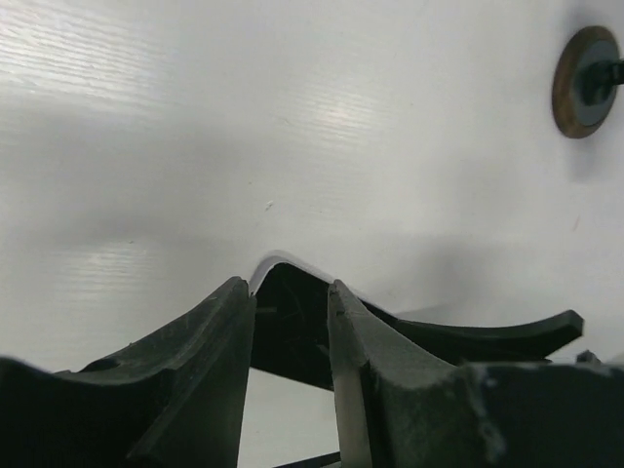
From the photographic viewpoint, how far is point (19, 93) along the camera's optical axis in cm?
17.9

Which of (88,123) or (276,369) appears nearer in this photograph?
(88,123)

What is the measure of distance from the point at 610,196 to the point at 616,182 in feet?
0.05

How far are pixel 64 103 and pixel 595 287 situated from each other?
1.791 ft

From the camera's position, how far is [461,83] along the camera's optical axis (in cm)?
30.7

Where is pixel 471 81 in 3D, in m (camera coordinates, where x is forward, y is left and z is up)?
(0.311, -0.116, 0.111)

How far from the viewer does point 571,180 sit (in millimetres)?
410

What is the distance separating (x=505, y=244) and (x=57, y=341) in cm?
35.1

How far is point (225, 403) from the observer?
0.326ft

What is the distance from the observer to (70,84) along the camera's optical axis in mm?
187

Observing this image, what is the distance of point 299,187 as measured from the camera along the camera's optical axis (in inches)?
10.26

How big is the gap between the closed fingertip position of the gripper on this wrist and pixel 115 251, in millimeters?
114

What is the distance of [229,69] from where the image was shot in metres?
0.22

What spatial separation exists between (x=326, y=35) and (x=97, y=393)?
0.795ft

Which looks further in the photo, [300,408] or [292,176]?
[300,408]

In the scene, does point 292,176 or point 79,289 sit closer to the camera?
point 79,289

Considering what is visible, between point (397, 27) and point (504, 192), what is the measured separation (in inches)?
6.82

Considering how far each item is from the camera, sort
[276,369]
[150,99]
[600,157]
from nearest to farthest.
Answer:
1. [150,99]
2. [276,369]
3. [600,157]

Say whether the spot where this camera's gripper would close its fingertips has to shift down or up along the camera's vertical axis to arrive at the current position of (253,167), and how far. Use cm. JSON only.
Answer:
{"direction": "up", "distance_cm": 5.6}

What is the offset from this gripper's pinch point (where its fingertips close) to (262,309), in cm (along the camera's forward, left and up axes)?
(11.1, 2.2, -2.8)

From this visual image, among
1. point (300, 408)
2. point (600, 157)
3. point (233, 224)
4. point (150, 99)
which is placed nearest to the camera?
point (150, 99)

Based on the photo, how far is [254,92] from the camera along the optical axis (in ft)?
0.76

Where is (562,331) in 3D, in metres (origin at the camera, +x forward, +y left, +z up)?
(0.258, -0.152, -0.060)

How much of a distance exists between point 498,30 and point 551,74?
7.7 cm

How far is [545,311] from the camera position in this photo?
447 millimetres

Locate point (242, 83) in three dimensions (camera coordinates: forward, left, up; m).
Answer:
(0.227, 0.038, 0.081)

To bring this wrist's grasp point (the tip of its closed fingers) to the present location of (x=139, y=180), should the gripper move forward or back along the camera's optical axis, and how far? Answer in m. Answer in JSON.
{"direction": "forward", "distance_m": 0.064}
